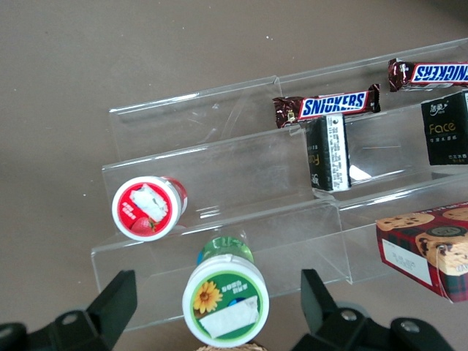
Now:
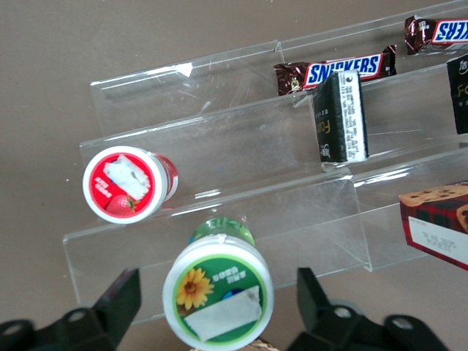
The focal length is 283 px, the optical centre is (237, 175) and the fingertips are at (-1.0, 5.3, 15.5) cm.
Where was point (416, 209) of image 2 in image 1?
[388, 233]
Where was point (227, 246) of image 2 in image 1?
[233, 264]
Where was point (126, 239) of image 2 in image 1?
[146, 253]
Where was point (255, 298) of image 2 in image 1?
[254, 305]
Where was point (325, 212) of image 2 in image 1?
[313, 233]
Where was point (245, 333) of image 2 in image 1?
[246, 332]
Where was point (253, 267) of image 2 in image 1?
[253, 281]
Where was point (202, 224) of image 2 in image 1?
[209, 241]
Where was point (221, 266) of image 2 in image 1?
[228, 280]
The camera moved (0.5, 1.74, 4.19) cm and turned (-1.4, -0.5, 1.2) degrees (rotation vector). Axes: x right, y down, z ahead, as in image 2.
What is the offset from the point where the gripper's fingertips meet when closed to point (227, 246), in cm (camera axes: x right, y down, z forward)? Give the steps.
In image 1: (233, 264)
Lens distortion: small
With the camera's turn undone = (233, 264) rotated by (1.4, 0.5, -1.2) degrees = (237, 256)
Disparity in x = 237 - 227 = 10 px
Pixels from centre = 237 - 237 = 0 px
Depth = (focal length * move right - pixels from centre * move ahead) / disparity = (283 * 0.5 - 0 * 4.19) / 10 = (141.5 - 0) / 10 = 141.5 / 10 = 14.2 cm
Right of the camera = (x - centre x) * depth / focal length = (227 - 237) * 14.2 / 283 = -0.5 cm
Down from the camera = (y - centre y) * depth / focal length = (246 - 175) * 14.2 / 283 = 3.6 cm
Offset = (right, down, depth) - fingertips = (-0.5, 3.6, 14.2) - (-1.0, 5.3, 15.5) = (0.5, -1.7, -1.3) cm
Is that point where the fingertips would close? no
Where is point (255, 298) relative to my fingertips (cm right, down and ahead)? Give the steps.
In image 1: (254, 305)
Lens distortion: small
With the camera's turn undone = (254, 305) rotated by (1.4, 0.5, -1.2) degrees = (259, 296)
Disparity in x = 259 - 255 = 4 px, too small to triangulate
Estimated depth ~ 13.6 cm
Right of the camera = (x - centre x) * depth / focal length = (255 - 237) * 13.6 / 283 = 0.9 cm
Down from the camera = (y - centre y) * depth / focal length = (298 - 175) * 13.6 / 283 = 5.9 cm
Offset = (right, down, depth) - fingertips = (0.9, 5.9, 13.6) - (-1.0, 5.3, 15.5) = (1.9, 0.6, -1.9) cm
Is that point where the fingertips would close? yes
